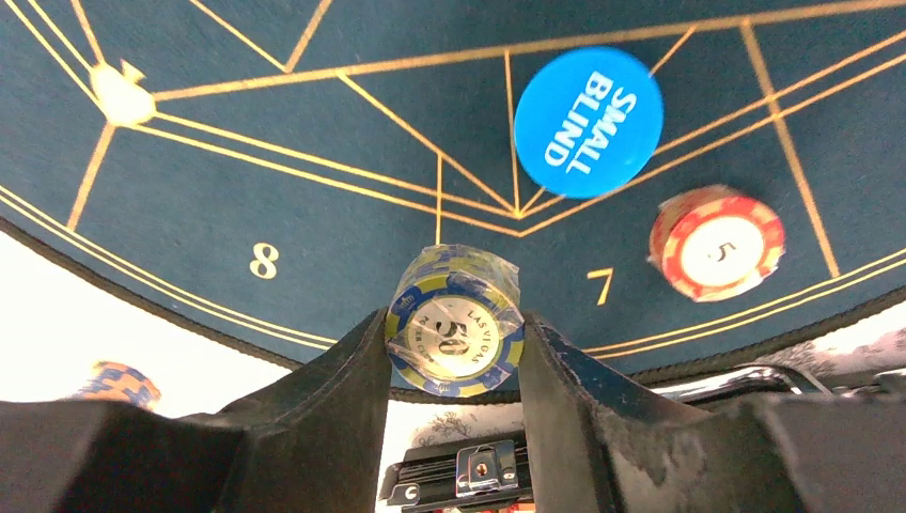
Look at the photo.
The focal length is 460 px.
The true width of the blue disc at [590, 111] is 5.0 centimetres.
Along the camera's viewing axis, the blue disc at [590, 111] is 15.6 centimetres out.
